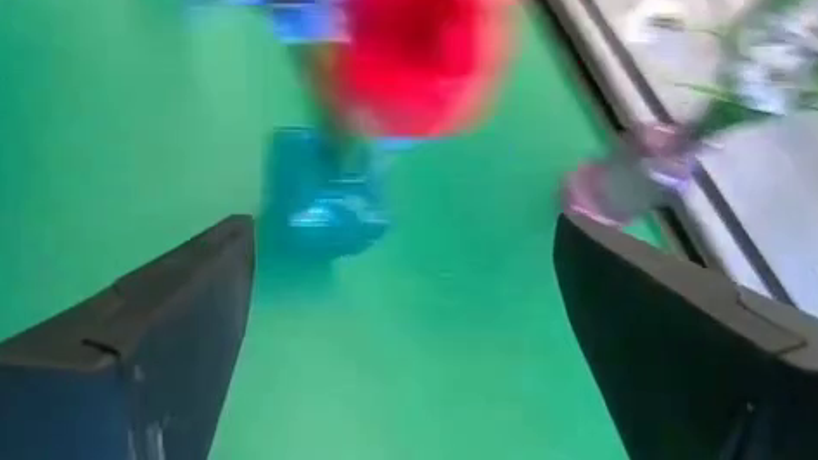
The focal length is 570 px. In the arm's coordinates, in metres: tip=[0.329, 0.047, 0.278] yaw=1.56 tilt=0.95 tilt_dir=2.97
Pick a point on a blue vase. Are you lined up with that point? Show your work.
Blue vase: pixel (319, 199)
Going straight down, the gripper lands at: (269, 424)
Error right in the image ≈ 0.010 m
Error up in the image ≈ 0.107 m
Image right, in the arm's axes = (cos(yaw), sin(yaw)) = (cos(1.56), sin(1.56)) = (0.011, 1.000)
Image up, in the arm's axes = (-sin(yaw), cos(yaw)) = (-1.000, 0.011)
Move = error right * image right + error up * image up = 0.010 * (0.011, 1.000) + 0.107 * (-1.000, 0.011) = (-0.107, 0.011) m
Target = tip + move = (0.329, 0.047) + (-0.107, 0.011) = (0.222, 0.058) m
Length of the move = sqrt((-0.107)^2 + 0.011^2) = 0.108 m
Lined up (within 0.02 m)? 0.108 >= 0.02, so no
